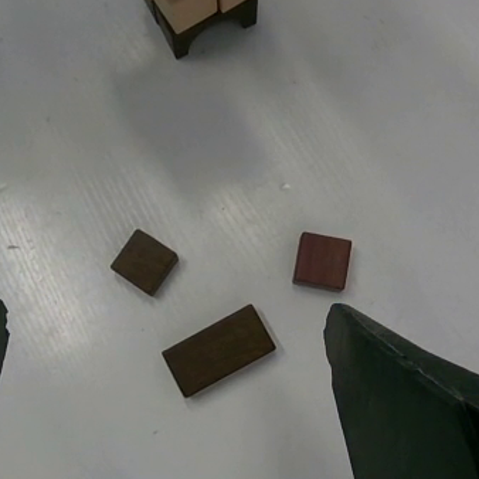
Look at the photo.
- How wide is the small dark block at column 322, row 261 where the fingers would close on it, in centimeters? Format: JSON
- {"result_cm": 3.0}
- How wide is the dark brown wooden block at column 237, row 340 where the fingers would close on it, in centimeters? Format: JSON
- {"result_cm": 2.8}
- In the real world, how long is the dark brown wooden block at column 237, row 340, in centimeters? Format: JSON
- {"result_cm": 5.9}
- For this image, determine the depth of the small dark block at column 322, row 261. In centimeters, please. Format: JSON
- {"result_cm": 32.2}
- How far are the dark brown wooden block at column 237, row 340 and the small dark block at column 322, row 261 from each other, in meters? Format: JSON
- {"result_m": 0.067}
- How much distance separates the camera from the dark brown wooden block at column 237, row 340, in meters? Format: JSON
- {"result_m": 0.318}
